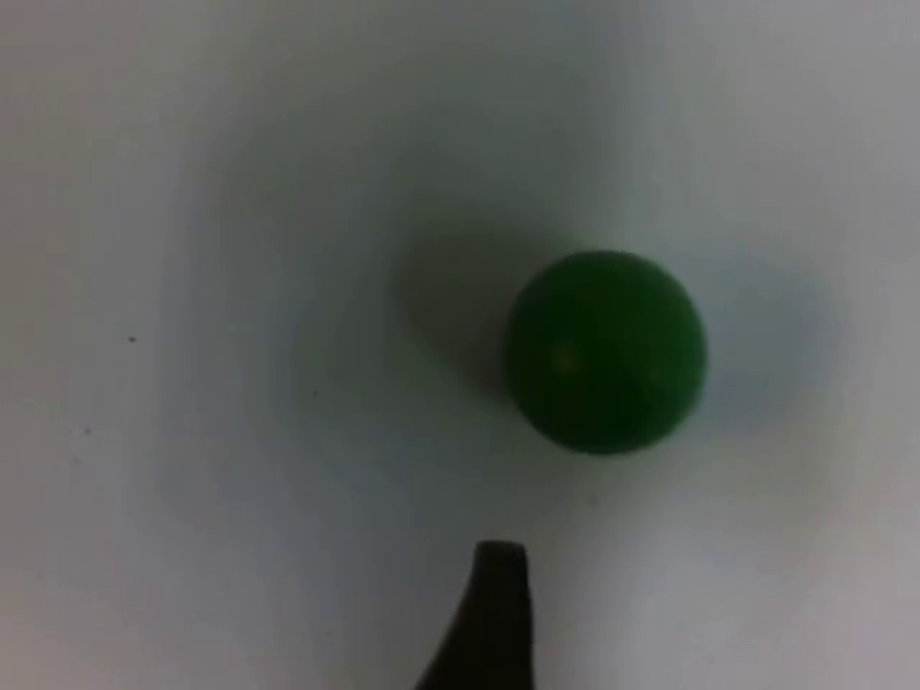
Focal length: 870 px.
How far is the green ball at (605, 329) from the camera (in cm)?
18.2
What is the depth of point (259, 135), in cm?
21.5
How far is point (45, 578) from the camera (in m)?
0.22
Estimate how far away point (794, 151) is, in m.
0.21
